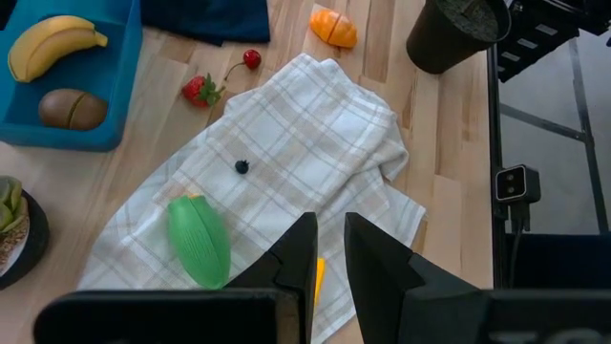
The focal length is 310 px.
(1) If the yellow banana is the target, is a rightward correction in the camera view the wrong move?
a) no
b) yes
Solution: b
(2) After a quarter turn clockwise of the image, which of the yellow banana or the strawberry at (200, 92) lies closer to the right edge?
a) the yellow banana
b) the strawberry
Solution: a
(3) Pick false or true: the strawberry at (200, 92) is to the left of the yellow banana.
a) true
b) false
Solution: b
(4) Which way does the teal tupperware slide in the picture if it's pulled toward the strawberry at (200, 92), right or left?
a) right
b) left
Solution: a
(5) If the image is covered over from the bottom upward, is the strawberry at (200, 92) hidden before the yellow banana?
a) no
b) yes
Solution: b
